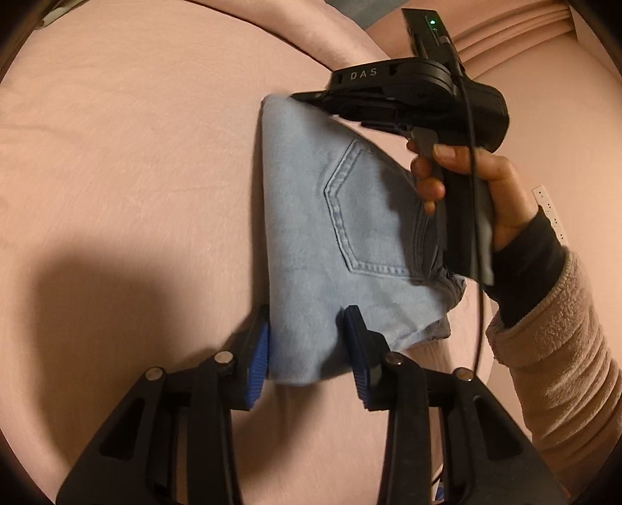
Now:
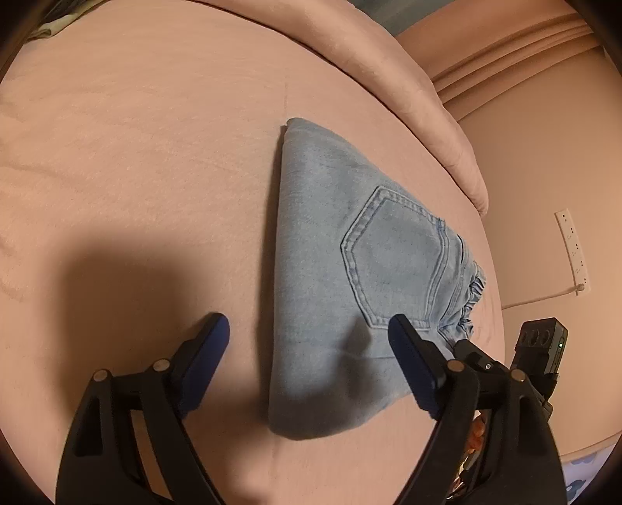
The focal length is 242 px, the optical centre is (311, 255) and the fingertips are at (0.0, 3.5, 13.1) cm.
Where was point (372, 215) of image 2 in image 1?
[352, 164]
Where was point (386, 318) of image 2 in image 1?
[370, 264]
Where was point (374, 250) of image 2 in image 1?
[357, 197]
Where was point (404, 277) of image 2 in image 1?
[390, 226]
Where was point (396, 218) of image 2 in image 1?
[374, 168]
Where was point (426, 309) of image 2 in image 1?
[416, 260]
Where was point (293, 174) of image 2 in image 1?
[274, 133]
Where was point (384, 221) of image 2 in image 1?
[364, 170]
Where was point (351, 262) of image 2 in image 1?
[335, 207]
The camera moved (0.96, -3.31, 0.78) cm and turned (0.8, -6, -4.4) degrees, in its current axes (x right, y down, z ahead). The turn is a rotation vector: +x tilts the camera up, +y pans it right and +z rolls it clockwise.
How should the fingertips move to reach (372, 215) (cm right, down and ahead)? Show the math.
Same point in image 1: (352, 164)
Lens distortion: too large to triangulate
Estimated depth ≈ 15.5 cm
Right of the camera ≈ 4.0 cm
Down from the camera ≈ -2.7 cm
From the fingertips = (right, down, depth) − fingertips = (4.0, -2.7, 15.5) − (0.0, 3.5, 13.1) = (4.0, -6.2, 2.4) cm
Is that point where the fingertips would close? no
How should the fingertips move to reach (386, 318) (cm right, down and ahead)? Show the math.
Same point in image 1: (370, 264)
Lens distortion: too large to triangulate
Estimated depth ≈ 14.7 cm
Right of the camera ≈ 4.8 cm
Down from the camera ≈ 4.1 cm
From the fingertips = (right, down, depth) − fingertips = (4.8, 4.1, 14.7) − (0.0, 3.5, 13.1) = (4.8, 0.6, 1.6) cm
Is that point where the fingertips would close? maybe
